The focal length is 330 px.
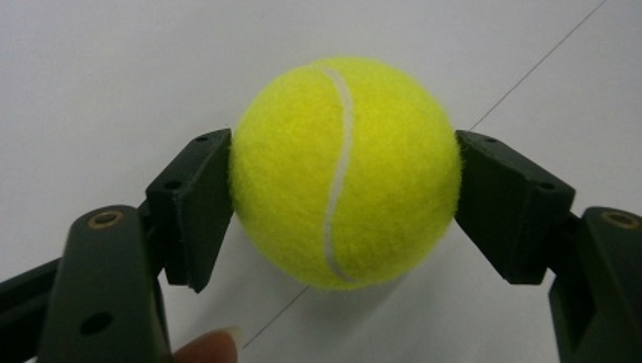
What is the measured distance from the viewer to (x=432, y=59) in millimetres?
147

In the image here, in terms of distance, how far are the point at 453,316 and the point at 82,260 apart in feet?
0.395

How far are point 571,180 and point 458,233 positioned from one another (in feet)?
0.188

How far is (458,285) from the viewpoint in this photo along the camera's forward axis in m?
0.127

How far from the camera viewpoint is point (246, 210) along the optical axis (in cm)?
8.7

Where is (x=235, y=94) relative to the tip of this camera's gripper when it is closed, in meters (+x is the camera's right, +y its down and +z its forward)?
(-0.041, -0.032, 0.030)

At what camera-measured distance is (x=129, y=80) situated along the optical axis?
0.136 metres

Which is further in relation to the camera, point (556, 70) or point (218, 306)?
point (556, 70)

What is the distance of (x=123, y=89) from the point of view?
13.5 centimetres

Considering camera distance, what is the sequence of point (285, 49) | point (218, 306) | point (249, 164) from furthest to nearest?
point (285, 49) → point (218, 306) → point (249, 164)

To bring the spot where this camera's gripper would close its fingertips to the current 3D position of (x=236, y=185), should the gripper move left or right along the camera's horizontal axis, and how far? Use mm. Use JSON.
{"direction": "left", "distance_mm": 28}

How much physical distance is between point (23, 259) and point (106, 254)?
0.088m

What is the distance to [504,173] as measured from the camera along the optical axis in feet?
0.268

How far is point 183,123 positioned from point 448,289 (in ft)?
0.408

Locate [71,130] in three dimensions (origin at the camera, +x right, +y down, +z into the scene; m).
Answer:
(-0.099, -0.020, 0.130)

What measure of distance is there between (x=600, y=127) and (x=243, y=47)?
0.163m

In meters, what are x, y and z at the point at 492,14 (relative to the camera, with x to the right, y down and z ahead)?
(0.081, -0.080, 0.155)

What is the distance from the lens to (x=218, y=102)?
13.6 cm

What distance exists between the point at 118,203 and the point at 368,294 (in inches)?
4.00

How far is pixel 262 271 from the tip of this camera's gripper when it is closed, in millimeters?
50

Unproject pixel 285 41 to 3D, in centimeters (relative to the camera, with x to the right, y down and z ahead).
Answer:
(-1.6, -6.2, 14.4)

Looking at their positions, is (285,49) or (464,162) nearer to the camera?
(464,162)

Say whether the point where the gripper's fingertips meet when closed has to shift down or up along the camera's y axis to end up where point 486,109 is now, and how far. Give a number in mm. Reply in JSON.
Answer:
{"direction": "up", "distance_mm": 27}

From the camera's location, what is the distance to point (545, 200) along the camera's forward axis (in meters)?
0.073

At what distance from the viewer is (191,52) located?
140mm

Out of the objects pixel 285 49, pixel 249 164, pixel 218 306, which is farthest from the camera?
pixel 285 49
